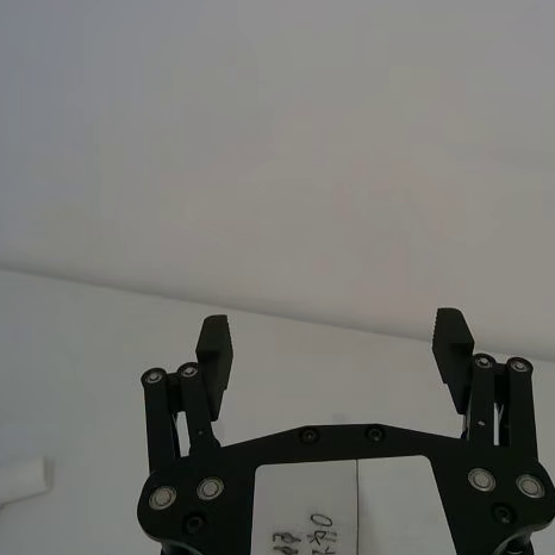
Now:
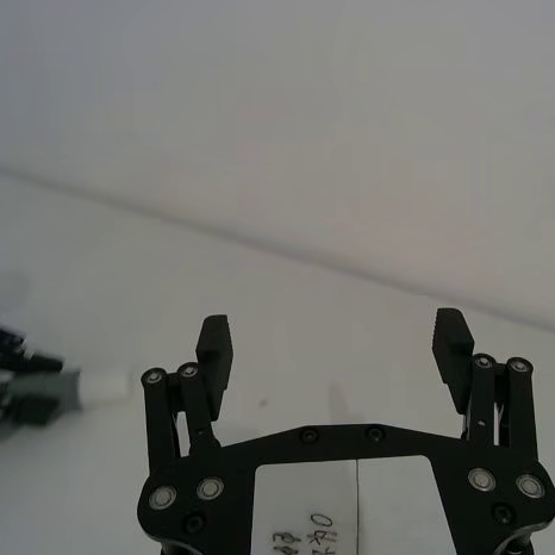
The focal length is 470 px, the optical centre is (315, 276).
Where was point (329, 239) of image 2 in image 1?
[284, 254]
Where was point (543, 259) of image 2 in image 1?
[498, 260]
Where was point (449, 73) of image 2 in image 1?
[387, 78]
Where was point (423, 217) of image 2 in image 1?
[375, 225]
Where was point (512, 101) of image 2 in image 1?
[451, 104]
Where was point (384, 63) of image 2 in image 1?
[321, 72]
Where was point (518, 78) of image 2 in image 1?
[455, 80]
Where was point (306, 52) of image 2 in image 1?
[243, 65]
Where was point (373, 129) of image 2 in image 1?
[317, 139]
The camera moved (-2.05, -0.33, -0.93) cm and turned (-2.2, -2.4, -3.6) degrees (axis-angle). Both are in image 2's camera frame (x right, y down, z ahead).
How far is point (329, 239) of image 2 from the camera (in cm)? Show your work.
Same point in image 1: (284, 254)
Lens distortion: small
Without the rotation = (284, 254) rotated by (2.2, 2.4, 3.6) degrees = (306, 235)
Parallax in x = 306 - 329 = -23 px
Pixels from centre = 306 - 315 = -9 px
Depth = (focal length × move right - pixels from centre × move ahead) / parallax = (470 × (-2.05) - (-9) × (-0.93)) / (-23) = (-963.5 - 8.37) / (-23) = -971.87 / (-23) = 42.3 cm
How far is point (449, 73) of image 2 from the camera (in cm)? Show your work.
Same point in image 1: (387, 78)
Lens distortion: small
Without the rotation = (387, 78) rotated by (2.2, 2.4, 3.6) degrees = (422, 60)
Parallax in x = 422 - 449 = -27 px
Pixels from centre = 422 - 315 = 107 px
Depth = (focal length × move right - pixels from centre × move ahead) / parallax = (470 × (-2.05) - 107 × (-0.93)) / (-27) = (-963.5 - (-99.51)) / (-27) = -863.99 / (-27) = 32.0 cm
